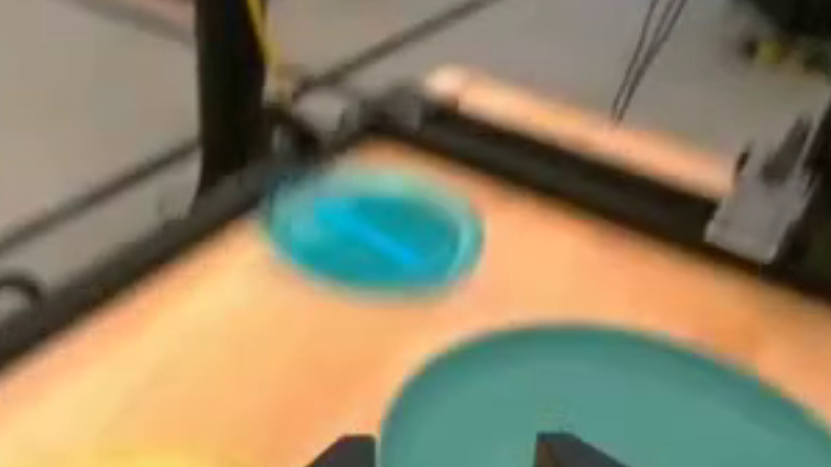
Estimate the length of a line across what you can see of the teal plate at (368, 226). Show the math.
Actual span ≈ 15.3 cm
Edges: (268, 232), (479, 232)
Span in the image = 479 − 268 = 211 px
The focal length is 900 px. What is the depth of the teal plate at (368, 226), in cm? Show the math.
Distance from the camera = focal length × actual span / span in the image = 900 × 15.3 / 211 = 65.3 cm
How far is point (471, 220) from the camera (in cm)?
67.5
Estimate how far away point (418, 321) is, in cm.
57.8
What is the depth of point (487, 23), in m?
3.583
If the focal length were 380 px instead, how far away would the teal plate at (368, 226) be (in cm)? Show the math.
Distance from the camera = focal length × actual span / span in the image = 380 × 15.3 / 211 = 27.6 cm
